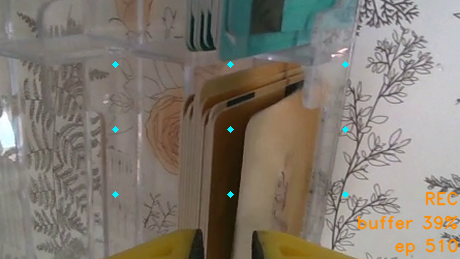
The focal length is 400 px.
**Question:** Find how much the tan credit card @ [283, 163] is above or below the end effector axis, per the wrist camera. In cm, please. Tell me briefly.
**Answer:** Looks like 0.5 cm up.

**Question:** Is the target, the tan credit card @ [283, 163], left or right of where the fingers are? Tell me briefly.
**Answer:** Should be right.

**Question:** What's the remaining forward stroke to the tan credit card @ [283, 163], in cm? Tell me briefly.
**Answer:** 2.8 cm ahead.

